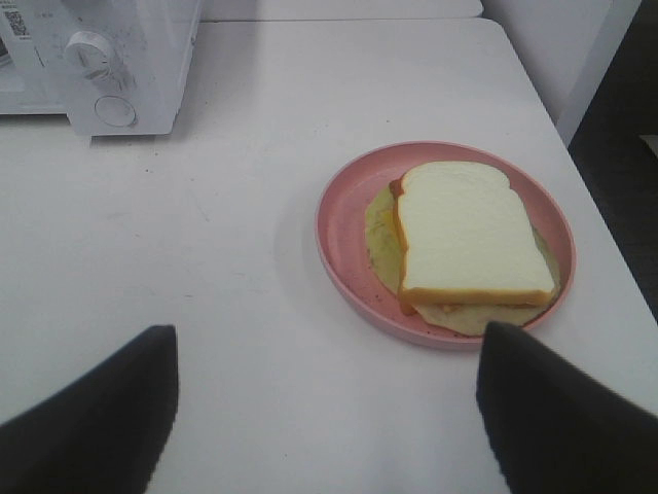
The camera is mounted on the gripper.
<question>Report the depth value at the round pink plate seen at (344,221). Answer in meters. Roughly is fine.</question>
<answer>0.44 m</answer>
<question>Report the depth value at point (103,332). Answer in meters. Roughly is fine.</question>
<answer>0.38 m</answer>
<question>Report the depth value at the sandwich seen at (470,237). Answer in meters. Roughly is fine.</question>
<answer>0.38 m</answer>
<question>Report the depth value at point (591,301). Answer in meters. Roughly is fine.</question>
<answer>0.41 m</answer>
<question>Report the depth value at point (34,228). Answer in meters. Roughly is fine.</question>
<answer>0.45 m</answer>
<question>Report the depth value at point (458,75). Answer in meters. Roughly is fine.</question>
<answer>0.61 m</answer>
